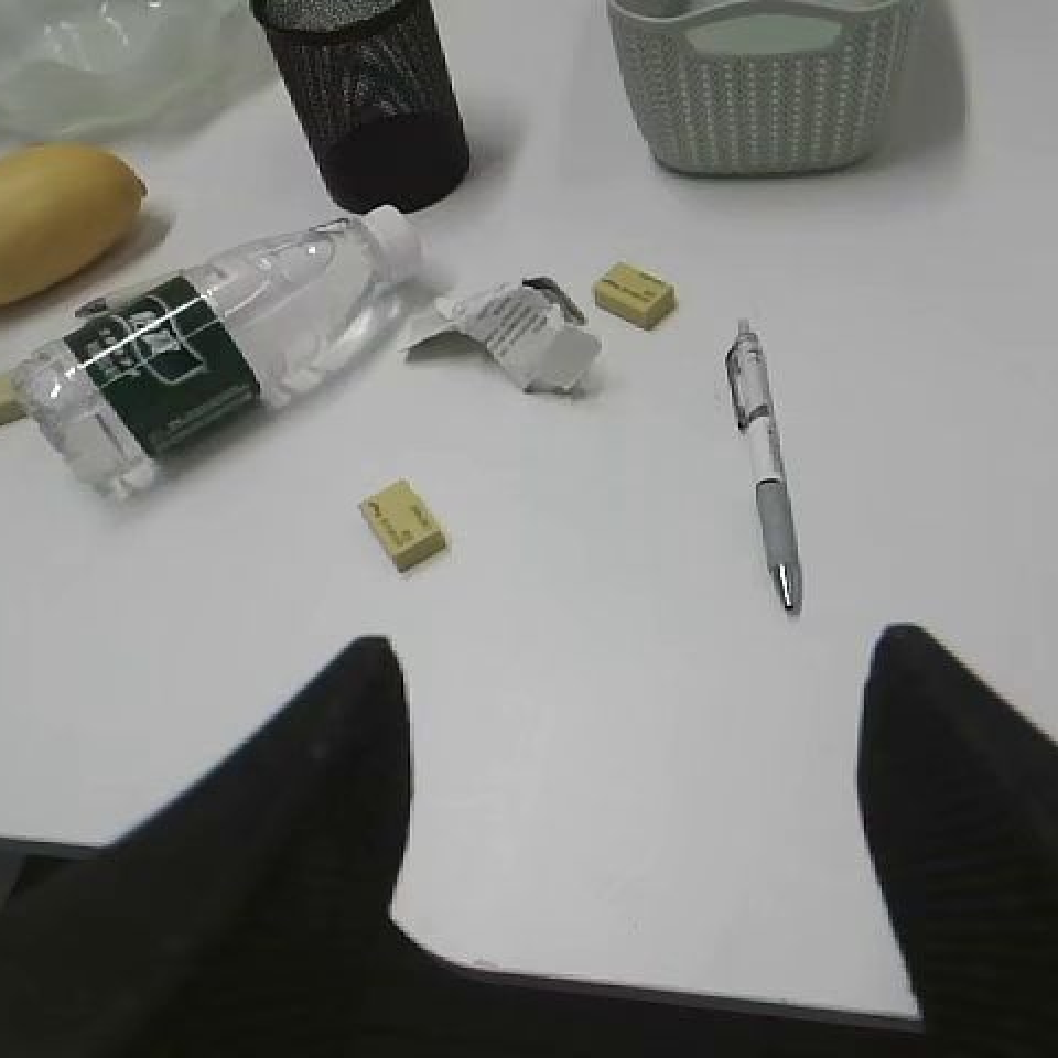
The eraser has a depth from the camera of 41.8 cm.
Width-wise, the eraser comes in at 2.2 cm.
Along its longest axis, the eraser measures 3.4 cm.
